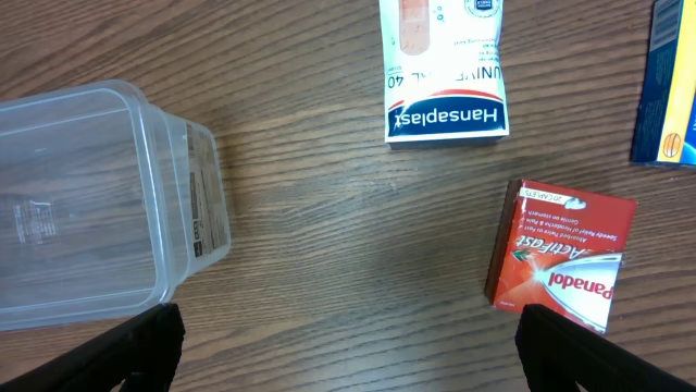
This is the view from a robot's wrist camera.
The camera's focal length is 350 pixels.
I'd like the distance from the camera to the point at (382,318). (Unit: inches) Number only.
10.8
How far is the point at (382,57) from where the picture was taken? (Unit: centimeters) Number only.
26.8
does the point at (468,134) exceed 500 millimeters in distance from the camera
no
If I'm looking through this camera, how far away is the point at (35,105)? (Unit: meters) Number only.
0.209
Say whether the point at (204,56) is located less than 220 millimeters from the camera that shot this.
no
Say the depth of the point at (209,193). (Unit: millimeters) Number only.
250
